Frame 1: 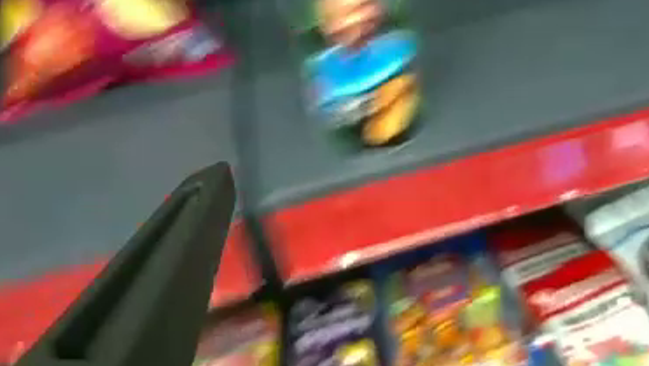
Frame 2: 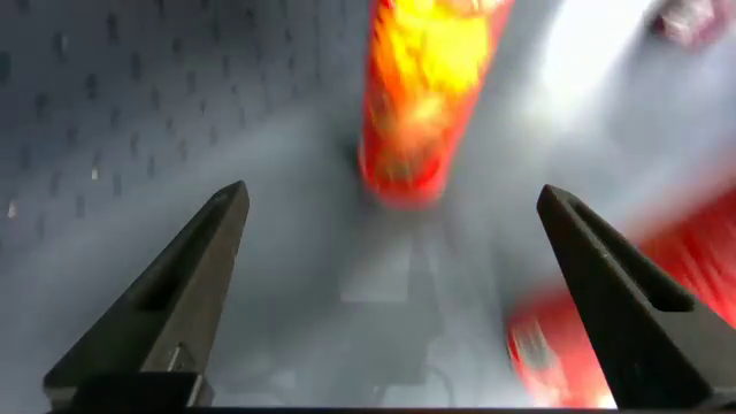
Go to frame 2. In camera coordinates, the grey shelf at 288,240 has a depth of 261 mm.
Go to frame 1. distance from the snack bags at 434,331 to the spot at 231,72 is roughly 384 mm
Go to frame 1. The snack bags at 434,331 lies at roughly 653 mm from the camera.
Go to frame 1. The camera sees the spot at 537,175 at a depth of 307 mm.
